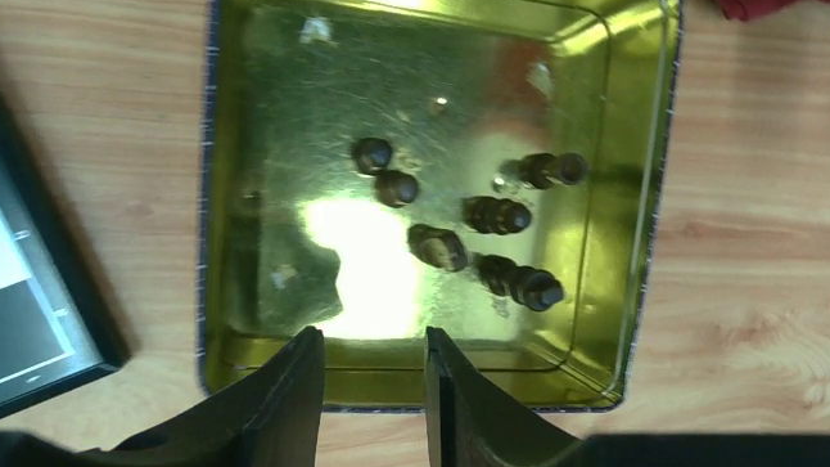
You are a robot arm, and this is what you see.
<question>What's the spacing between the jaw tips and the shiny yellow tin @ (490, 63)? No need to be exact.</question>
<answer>15 cm from the fingertips.</answer>
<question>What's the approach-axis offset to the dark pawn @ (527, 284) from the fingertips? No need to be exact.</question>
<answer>That'd be 5 cm.</answer>
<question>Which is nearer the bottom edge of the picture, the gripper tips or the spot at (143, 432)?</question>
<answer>The spot at (143, 432) is closer to the bottom edge than the gripper tips.</answer>
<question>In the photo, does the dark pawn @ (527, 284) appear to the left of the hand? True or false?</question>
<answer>False</answer>
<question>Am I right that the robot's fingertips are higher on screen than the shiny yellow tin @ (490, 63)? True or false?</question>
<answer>False.</answer>
